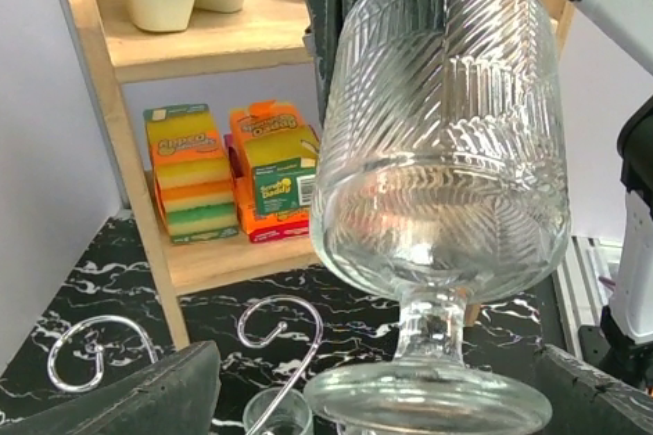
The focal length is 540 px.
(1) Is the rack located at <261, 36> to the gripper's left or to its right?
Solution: left
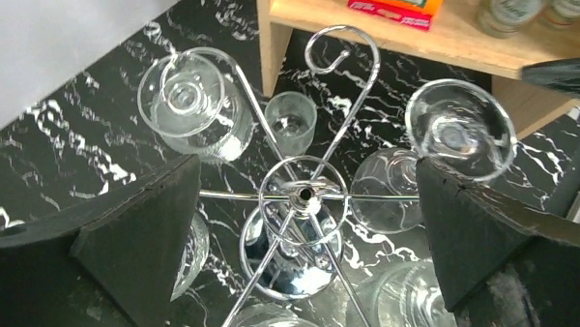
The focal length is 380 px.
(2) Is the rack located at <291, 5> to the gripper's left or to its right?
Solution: left
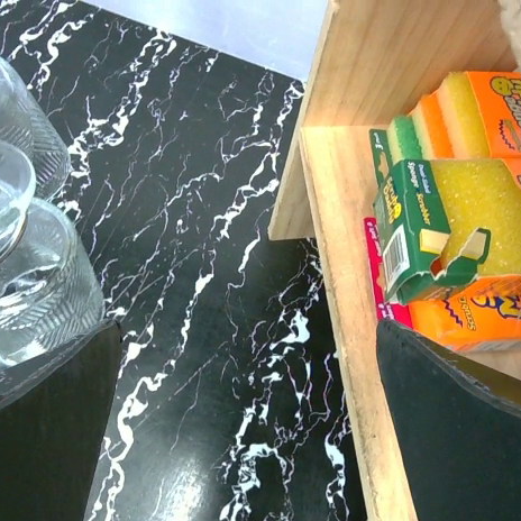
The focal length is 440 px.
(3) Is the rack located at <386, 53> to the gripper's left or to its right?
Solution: right
